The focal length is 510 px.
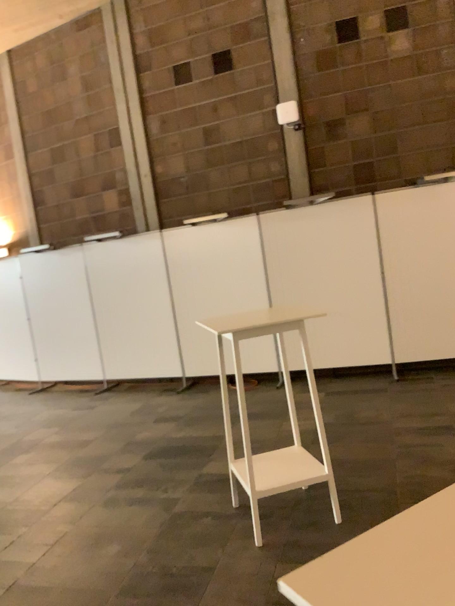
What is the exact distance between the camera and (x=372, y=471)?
3.33 metres

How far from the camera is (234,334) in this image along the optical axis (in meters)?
2.86

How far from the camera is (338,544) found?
101 inches

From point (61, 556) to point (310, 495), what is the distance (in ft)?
4.87

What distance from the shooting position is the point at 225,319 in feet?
9.72

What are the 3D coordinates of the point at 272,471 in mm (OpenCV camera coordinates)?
(262, 992, 2889)

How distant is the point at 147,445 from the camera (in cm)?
434

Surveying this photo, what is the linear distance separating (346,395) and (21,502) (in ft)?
9.52

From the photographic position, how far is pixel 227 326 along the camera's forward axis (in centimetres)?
291

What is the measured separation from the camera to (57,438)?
4844 mm

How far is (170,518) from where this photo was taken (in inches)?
121

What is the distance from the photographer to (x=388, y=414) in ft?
14.0

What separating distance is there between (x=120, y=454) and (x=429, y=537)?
153 inches

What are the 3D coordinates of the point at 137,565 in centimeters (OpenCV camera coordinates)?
(-46, 140, 265)

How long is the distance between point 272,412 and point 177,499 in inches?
59.0

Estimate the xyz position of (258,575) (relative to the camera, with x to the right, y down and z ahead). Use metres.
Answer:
(0.15, 1.34, 2.44)
